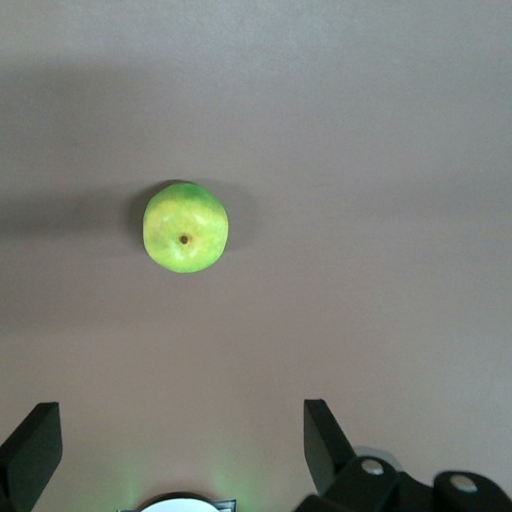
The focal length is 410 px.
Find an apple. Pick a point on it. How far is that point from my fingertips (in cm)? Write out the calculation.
Where the fingertips would meet: pixel (182, 408), depth ≈ 16.4 cm
Apple: pixel (184, 219), depth ≈ 35.2 cm
Ahead = object depth - fingertip depth = 35.2 - 16.4 = 18.8 cm
Right of the fingertips ≈ -1.1 cm
Down from the fingertips ≈ -9.2 cm
Distance = sqrt(ahead^2 + right^2 + down^2) = sqrt(18.8^2 + (-1.1)^2 + (-9.2)^2) = 21.0 cm
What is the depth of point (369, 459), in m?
0.11
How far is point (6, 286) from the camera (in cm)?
43.4
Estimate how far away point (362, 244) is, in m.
0.46
